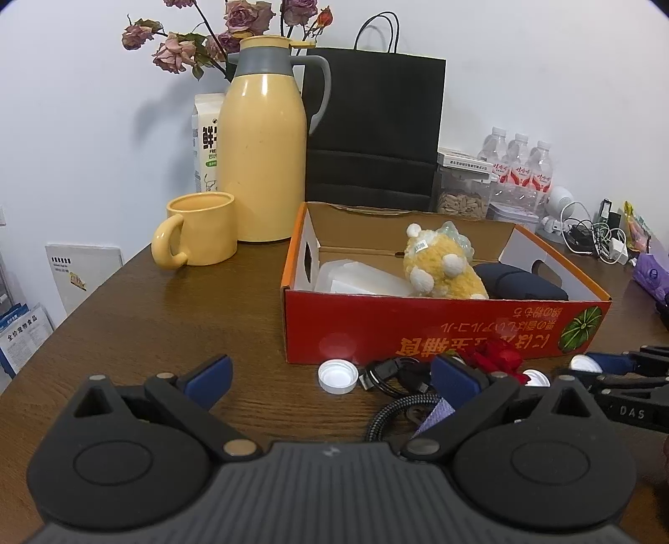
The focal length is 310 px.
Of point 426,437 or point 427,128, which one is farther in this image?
point 427,128

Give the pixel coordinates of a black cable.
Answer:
(393, 377)

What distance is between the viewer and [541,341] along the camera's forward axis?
242 mm

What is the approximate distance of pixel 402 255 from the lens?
44.4cm

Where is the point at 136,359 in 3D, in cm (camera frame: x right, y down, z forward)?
(-17.3, 7.0, 22.9)

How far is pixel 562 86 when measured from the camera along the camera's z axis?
49.1 centimetres

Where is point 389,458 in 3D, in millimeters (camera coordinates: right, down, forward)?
(12, 37, 56)

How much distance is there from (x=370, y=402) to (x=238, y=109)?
1.283 ft

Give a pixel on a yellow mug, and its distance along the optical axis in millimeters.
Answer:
(201, 234), 363 millimeters

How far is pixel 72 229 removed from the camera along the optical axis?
75.2cm

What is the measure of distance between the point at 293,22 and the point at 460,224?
16.28 inches

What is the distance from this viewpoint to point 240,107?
36.8 centimetres

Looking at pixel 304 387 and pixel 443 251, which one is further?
pixel 443 251

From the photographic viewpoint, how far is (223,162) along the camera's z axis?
0.409m

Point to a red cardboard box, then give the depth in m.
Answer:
(418, 335), 0.228 m

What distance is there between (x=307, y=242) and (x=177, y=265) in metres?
0.168

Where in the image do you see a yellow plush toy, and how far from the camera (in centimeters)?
(439,268), 25.0 centimeters

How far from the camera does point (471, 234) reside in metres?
0.430

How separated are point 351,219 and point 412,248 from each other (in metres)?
0.171

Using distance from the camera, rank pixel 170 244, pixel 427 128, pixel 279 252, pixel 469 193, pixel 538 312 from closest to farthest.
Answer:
pixel 538 312, pixel 170 244, pixel 279 252, pixel 427 128, pixel 469 193

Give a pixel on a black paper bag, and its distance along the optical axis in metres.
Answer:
[372,134], 0.514 metres

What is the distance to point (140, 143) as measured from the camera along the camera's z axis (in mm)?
630

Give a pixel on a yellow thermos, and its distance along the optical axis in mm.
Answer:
[264, 168], 407 mm
